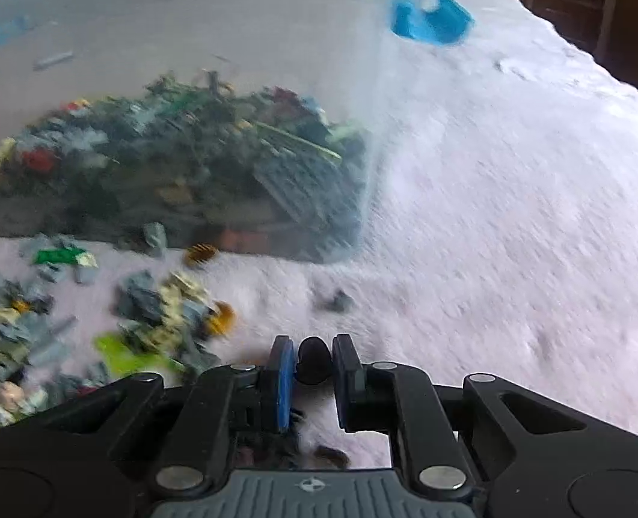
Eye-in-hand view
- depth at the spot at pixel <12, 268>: 20.1 cm
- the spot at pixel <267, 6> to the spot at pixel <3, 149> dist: 15.6 cm
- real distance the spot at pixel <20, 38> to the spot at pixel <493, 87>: 40.1 cm
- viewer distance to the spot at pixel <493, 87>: 39.6 cm
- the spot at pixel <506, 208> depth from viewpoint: 24.0 cm
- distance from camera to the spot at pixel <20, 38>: 13.6 cm
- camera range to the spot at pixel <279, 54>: 14.4 cm
